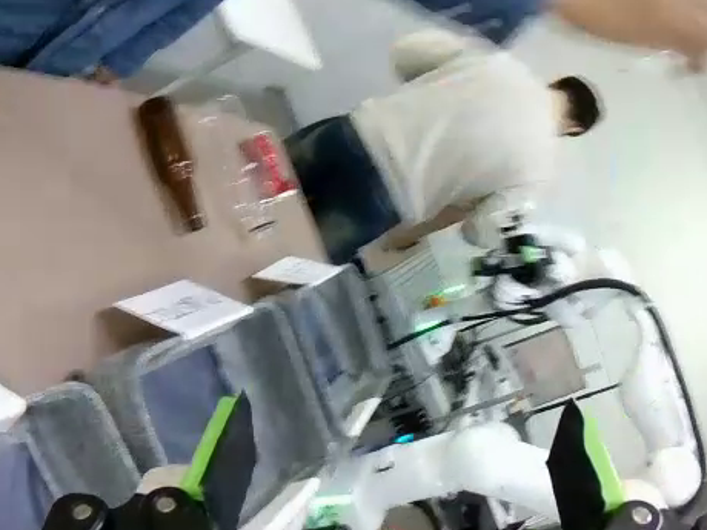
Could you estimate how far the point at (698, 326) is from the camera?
243 centimetres
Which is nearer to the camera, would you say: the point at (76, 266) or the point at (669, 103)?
The point at (76, 266)
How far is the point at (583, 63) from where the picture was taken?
242 centimetres
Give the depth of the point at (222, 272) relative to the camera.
80 centimetres
